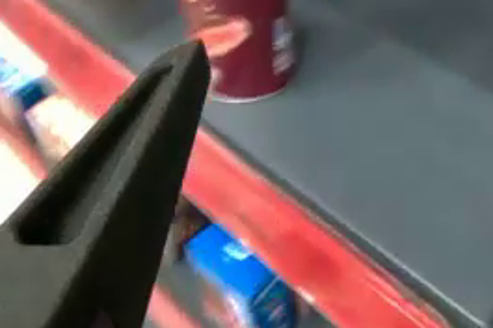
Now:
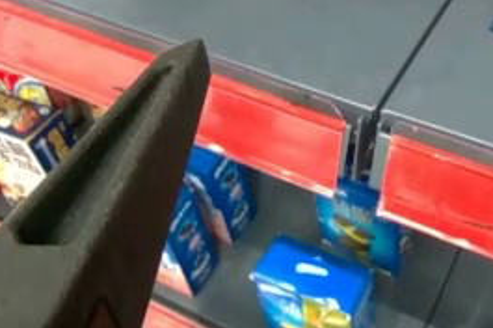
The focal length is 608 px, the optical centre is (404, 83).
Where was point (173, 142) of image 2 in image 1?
on the gripper
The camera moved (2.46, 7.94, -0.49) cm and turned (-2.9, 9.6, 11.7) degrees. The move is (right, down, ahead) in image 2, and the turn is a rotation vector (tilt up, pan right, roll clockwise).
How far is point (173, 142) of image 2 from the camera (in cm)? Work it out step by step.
Match in image 1: it moves with the camera, so can't triangulate
Depth by eye ≈ 10.4 cm
